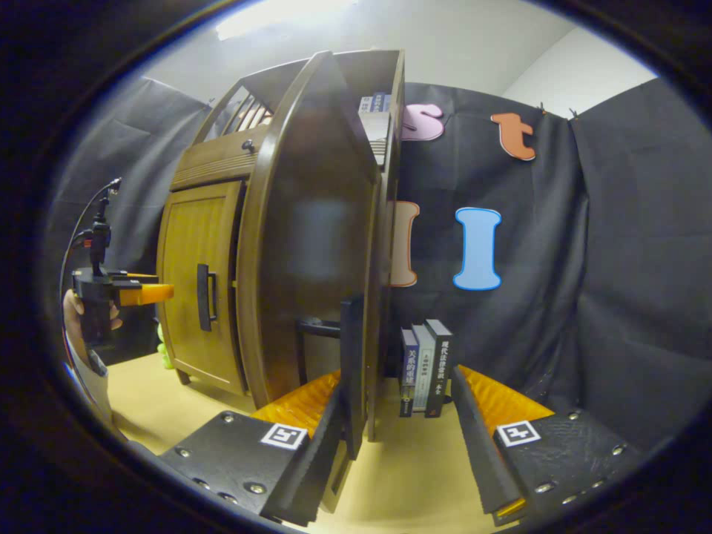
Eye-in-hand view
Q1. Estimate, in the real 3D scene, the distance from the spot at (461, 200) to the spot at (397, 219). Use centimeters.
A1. Roughly 22.3 centimeters.

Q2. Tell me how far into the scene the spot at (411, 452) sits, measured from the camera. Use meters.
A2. Roughly 0.348 meters.

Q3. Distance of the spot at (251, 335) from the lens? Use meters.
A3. Roughly 0.126 meters.

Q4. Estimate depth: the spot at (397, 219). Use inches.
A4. Roughly 28.9 inches.

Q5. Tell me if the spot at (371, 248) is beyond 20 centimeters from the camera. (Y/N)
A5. Y.

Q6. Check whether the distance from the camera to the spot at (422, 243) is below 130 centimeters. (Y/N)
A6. Y.

